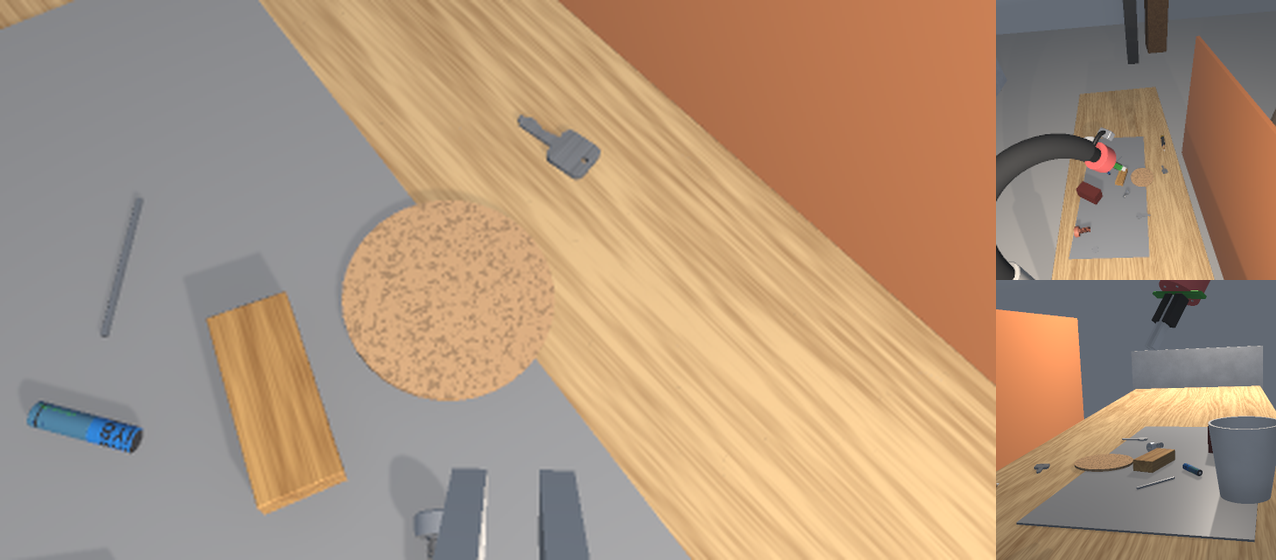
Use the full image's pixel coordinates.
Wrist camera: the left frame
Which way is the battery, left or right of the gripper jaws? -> left
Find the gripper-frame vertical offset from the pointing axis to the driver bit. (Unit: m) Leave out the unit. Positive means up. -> 0.016
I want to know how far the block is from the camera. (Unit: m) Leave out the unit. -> 0.326
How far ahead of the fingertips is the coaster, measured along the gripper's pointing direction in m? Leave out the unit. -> 0.216
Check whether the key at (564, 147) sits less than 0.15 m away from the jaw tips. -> no
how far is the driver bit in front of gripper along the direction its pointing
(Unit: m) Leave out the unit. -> 0.208
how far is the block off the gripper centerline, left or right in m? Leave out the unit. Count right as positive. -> -0.100
